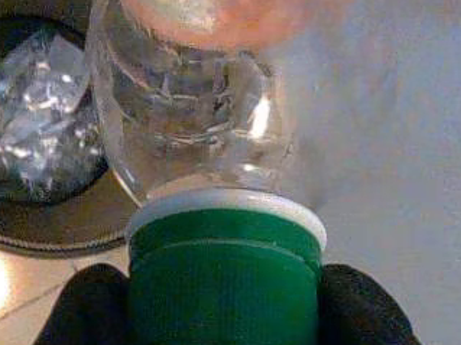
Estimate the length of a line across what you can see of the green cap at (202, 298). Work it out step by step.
True size ≈ 2.7 cm
Edge pixels: (129, 297), (316, 302)
Size in the image = √((316 - 129)² + (302 - 297)²) = 187 px
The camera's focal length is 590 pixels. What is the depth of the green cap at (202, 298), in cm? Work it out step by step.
Depth = focal length · true size / size in the image = 590 · 2.7 / 187 = 8.5 cm
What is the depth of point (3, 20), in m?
0.584
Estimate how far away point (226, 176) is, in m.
0.106
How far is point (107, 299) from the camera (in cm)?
8.8
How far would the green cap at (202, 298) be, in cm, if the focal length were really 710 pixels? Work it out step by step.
Depth = focal length · true size / size in the image = 710 · 2.7 / 187 = 10.3 cm
